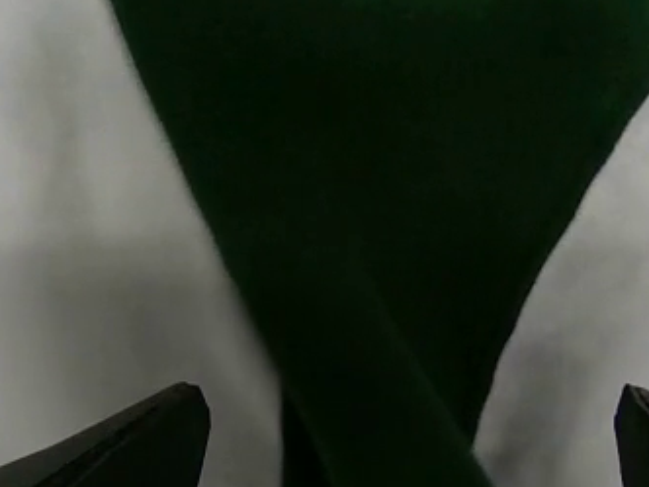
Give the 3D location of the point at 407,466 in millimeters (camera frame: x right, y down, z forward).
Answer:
(18, 49, 164)

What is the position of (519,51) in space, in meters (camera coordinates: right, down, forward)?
(0.038, -0.037, 0.149)

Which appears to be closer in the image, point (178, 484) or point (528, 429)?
point (178, 484)

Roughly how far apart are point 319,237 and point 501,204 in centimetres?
3.8

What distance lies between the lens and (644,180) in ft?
0.53

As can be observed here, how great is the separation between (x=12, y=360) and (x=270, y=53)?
0.256 ft

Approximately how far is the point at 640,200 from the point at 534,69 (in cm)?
4.0

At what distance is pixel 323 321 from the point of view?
156mm

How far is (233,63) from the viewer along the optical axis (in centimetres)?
14.7

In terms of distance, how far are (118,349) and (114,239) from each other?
2.3cm

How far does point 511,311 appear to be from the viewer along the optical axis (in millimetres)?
164

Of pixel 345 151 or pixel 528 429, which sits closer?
pixel 345 151

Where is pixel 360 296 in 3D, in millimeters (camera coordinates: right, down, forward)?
(8, 11, 156)

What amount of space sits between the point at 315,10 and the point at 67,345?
8.0 cm

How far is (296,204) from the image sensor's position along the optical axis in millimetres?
152

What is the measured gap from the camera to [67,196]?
0.15 meters

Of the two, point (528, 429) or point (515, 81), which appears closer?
point (515, 81)

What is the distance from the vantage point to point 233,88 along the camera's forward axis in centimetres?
14.9

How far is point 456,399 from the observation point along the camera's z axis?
16.7cm

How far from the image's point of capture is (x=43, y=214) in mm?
154

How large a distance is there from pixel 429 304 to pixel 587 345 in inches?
1.64
